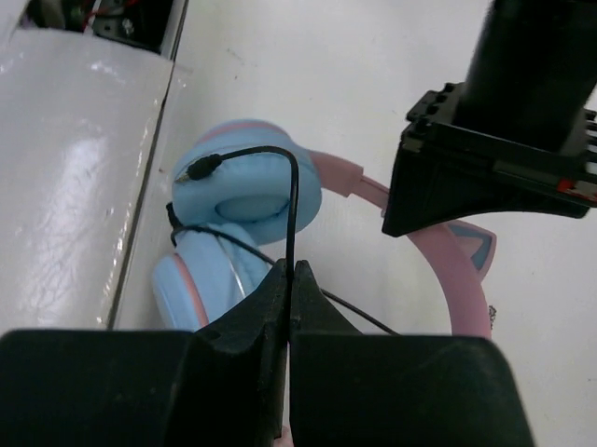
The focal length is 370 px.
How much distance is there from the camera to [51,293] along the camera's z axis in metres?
0.293

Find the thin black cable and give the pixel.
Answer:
(291, 209)

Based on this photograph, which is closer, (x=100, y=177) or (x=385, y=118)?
(x=100, y=177)

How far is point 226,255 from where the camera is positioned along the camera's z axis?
0.584ft

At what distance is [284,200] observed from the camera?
20.2cm

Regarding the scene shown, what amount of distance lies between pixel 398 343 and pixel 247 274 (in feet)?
0.486

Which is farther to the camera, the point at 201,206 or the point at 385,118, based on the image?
the point at 385,118

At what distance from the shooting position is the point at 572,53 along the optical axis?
146 millimetres

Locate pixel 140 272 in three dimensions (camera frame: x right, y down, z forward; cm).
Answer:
(-14.7, 4.6, 32.2)

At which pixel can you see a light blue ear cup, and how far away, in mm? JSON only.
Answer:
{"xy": [253, 199], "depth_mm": 195}

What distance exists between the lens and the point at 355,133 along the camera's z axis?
1.454 feet

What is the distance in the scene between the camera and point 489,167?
0.183m

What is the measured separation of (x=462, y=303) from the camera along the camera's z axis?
0.759ft

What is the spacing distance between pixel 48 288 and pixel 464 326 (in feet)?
1.032

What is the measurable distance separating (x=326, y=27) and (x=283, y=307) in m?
0.485

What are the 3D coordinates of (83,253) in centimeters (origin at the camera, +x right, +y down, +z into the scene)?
(-19.0, 2.8, 30.9)

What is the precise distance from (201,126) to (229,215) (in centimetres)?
22.2

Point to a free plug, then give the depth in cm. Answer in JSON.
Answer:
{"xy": [201, 169], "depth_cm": 17.9}

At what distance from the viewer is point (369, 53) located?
1.627 ft

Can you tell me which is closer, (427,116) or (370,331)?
(427,116)
